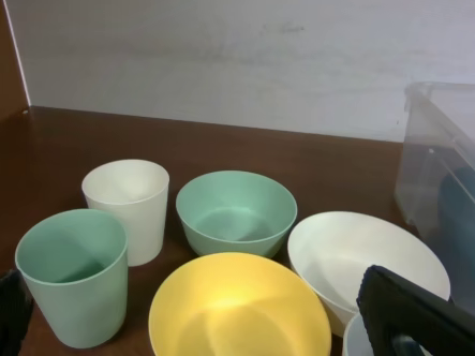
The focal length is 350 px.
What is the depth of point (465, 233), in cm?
27.7
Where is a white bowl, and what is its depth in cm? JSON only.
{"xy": [341, 241], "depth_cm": 34.1}
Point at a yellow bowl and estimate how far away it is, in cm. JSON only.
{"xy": [236, 308], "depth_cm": 28.7}
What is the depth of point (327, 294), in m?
0.304
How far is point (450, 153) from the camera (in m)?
0.294
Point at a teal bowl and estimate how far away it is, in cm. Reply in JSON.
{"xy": [236, 207], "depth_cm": 40.9}
